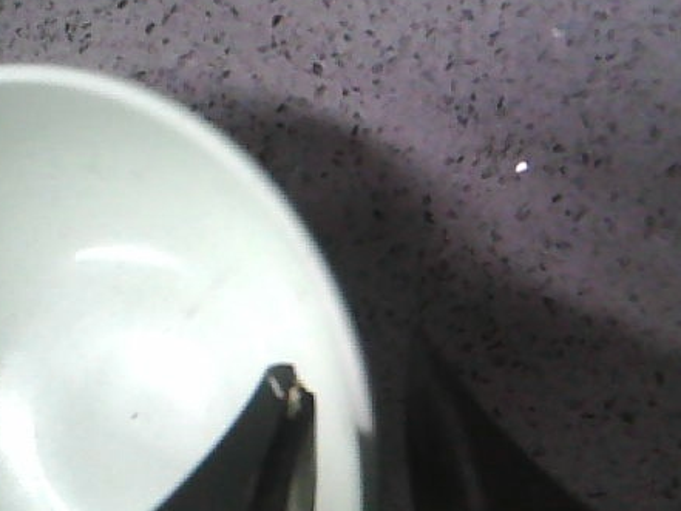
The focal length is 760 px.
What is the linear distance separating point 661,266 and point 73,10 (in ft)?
0.496

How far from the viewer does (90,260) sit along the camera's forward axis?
0.164m

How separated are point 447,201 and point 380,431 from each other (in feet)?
0.169

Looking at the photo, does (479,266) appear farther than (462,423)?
Yes

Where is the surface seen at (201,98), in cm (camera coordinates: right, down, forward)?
(-3.3, -3.8, 18.0)

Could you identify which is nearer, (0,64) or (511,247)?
(511,247)

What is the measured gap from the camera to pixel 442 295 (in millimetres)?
165

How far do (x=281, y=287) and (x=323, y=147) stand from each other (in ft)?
0.152

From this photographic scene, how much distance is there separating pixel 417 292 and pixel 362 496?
6.7 centimetres

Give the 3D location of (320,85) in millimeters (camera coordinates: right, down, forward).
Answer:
(-5, -39, 175)

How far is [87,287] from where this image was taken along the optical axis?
0.168 metres

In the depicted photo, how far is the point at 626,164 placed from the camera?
0.158 metres

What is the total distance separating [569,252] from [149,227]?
3.42 inches

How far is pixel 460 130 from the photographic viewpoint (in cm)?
16.7

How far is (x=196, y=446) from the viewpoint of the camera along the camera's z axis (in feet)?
0.540

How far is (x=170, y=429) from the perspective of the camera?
167 millimetres

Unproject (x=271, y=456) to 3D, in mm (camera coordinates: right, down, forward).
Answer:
(-8, 22, 87)

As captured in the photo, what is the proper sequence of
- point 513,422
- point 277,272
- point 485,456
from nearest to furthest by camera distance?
point 485,456
point 277,272
point 513,422

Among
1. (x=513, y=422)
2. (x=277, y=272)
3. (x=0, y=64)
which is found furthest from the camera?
(x=0, y=64)

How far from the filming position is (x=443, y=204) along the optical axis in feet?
0.545

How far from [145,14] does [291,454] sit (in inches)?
5.29

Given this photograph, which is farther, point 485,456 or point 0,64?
point 0,64

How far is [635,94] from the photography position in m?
0.159
